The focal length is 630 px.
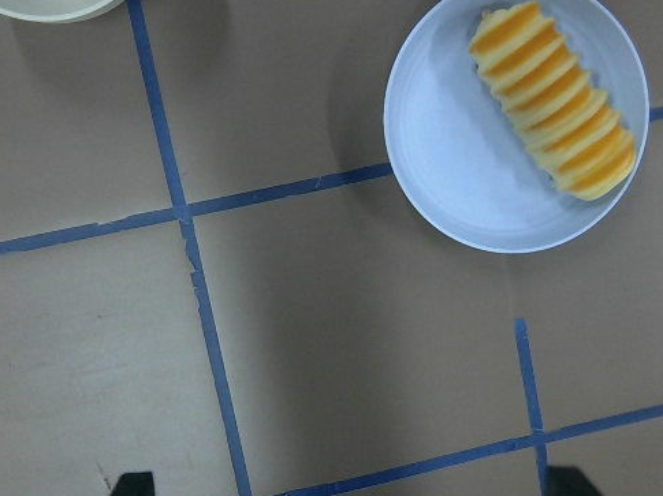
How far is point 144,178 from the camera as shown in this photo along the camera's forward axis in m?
0.465

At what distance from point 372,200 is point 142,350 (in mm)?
210

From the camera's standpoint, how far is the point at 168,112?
463 mm

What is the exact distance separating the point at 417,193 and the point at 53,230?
0.271m

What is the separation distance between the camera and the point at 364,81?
0.480 meters

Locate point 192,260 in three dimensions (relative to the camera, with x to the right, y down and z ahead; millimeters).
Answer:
(-106, 9, 475)

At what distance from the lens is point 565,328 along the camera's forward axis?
0.519 meters

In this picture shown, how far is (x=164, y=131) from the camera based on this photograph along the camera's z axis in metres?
0.464

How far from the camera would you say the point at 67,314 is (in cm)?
46.7

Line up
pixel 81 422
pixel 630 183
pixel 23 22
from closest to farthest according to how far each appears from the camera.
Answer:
pixel 23 22, pixel 81 422, pixel 630 183

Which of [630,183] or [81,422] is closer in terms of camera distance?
[81,422]

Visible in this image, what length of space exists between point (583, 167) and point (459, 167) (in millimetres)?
86

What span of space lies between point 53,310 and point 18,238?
6.0 cm

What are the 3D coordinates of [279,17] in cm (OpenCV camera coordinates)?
(-3.8, -17.0, 46.6)

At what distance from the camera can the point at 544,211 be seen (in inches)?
19.73

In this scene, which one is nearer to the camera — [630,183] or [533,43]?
[533,43]

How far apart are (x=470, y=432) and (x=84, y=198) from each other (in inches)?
13.90

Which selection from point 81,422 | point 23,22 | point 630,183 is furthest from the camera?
point 630,183

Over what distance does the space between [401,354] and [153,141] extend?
0.822ft

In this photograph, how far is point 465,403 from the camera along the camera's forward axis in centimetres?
51.4

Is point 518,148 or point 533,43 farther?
point 518,148

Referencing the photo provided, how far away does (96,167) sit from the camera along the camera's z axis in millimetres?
460

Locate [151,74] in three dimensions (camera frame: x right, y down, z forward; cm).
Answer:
(-13.2, -12.7, 45.9)
